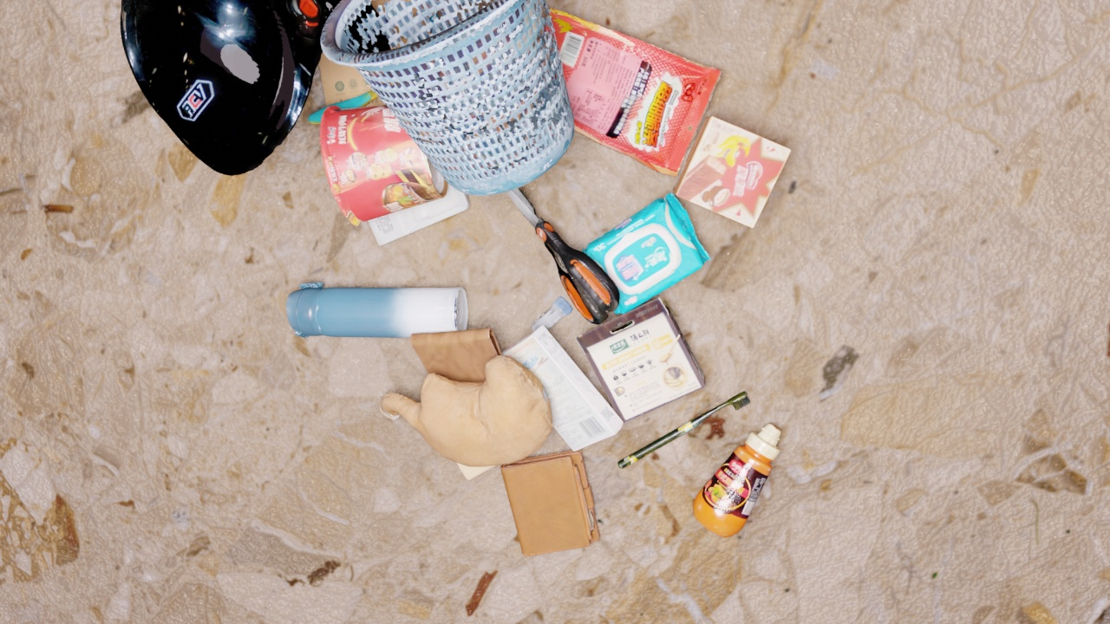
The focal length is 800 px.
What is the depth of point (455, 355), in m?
0.961
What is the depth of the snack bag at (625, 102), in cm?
89.2
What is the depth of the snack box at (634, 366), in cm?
95.8
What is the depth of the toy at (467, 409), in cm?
96.8
